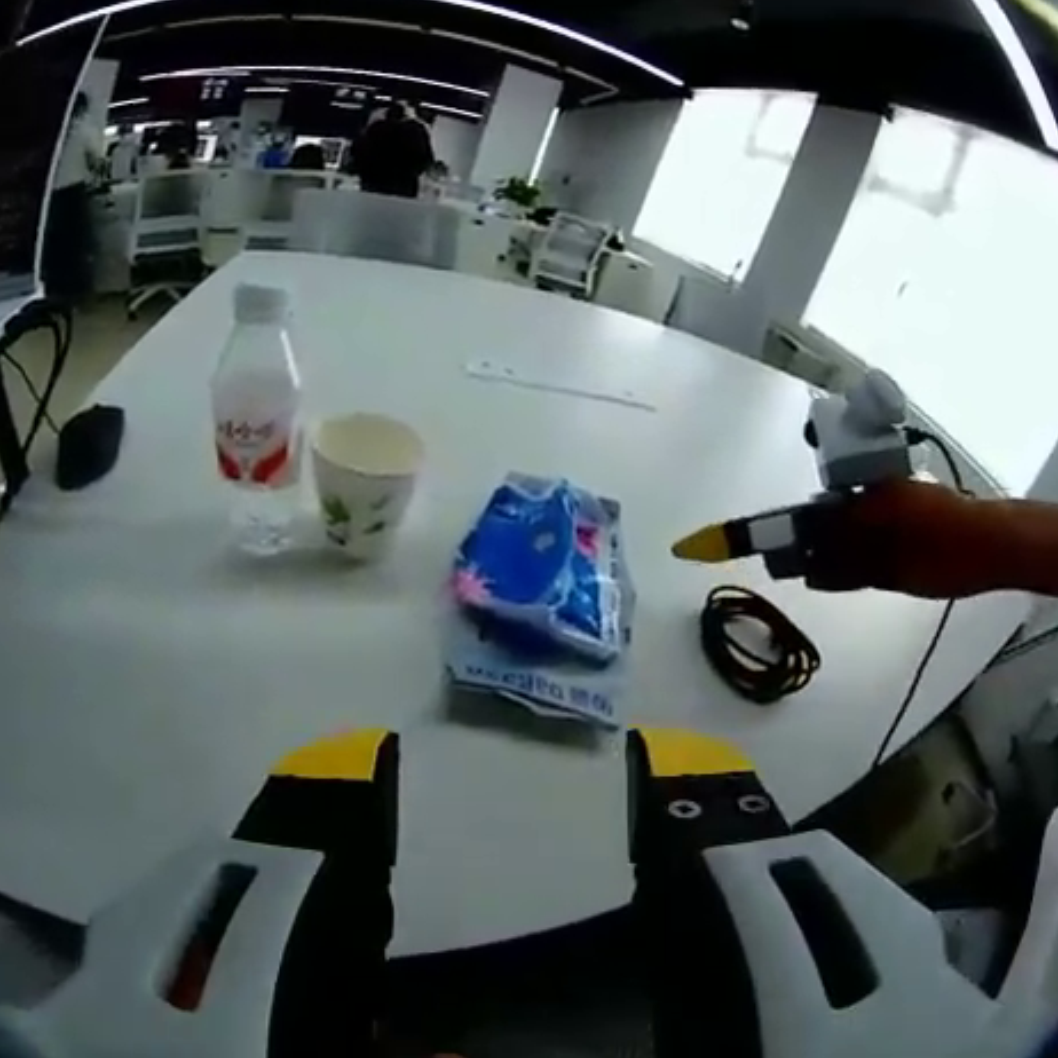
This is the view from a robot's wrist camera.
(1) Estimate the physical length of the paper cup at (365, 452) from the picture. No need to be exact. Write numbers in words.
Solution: Nine centimetres.
